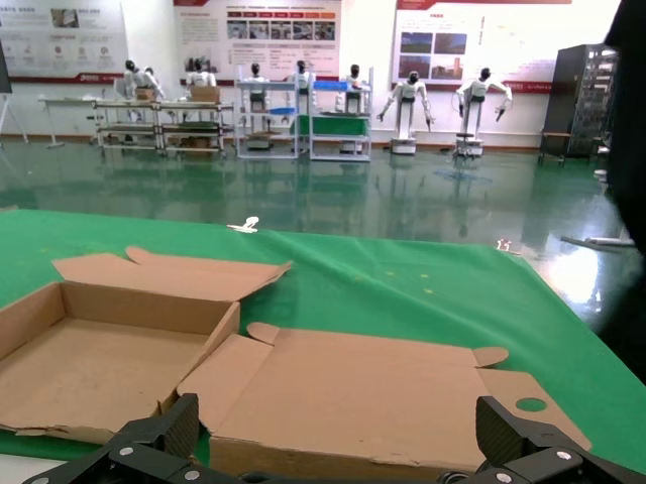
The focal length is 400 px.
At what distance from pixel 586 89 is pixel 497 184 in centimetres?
211.3

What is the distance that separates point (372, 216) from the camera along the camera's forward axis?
3414 millimetres

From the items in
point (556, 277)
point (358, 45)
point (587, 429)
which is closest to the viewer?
point (587, 429)

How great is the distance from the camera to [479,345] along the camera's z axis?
1.641ft

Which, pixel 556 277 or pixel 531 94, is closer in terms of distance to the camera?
pixel 556 277

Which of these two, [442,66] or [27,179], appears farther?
[442,66]

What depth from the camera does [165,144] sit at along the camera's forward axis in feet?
19.137

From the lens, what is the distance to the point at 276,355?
0.448 m

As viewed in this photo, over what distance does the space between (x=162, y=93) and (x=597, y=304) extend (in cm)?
584.0

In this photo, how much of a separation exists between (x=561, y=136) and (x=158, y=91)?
5841 millimetres

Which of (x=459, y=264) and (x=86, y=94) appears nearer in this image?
(x=459, y=264)

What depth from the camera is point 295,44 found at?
591.8 centimetres

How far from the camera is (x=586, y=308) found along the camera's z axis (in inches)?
81.95

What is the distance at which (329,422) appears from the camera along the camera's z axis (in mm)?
331

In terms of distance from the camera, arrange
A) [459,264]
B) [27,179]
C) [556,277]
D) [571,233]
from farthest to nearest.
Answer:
[27,179]
[571,233]
[556,277]
[459,264]

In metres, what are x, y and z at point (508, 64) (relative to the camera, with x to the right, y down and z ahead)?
(2.680, -2.629, 5.727)

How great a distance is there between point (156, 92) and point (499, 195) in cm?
485.4

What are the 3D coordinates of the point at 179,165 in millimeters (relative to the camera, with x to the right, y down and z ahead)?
(-1860, -994, 5038)

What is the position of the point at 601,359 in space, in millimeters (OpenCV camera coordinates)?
(341, 143, 482)

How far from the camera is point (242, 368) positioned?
400mm

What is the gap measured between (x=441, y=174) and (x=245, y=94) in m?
2.985

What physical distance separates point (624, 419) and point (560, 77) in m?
6.591

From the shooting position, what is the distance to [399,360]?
0.449 metres
